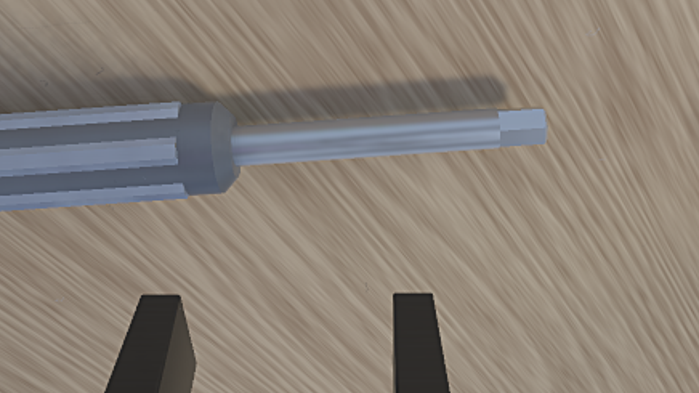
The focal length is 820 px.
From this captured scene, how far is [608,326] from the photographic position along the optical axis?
0.23 metres

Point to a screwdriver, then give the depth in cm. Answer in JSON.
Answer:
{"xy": [178, 149], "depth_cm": 16.5}

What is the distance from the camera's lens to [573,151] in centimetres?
19.0

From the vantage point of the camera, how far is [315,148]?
6.67 inches

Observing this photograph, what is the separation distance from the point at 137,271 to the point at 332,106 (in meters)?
0.07

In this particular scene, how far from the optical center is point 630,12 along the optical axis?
0.542ft

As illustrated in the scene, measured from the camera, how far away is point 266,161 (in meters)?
0.17

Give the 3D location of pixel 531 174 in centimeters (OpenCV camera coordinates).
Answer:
(4.3, -0.5, 19.4)

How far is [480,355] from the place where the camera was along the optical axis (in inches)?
9.49

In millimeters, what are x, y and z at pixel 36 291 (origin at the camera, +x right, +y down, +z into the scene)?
(-83, 25, 220)

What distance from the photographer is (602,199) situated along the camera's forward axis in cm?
20.0

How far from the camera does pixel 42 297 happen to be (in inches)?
8.72
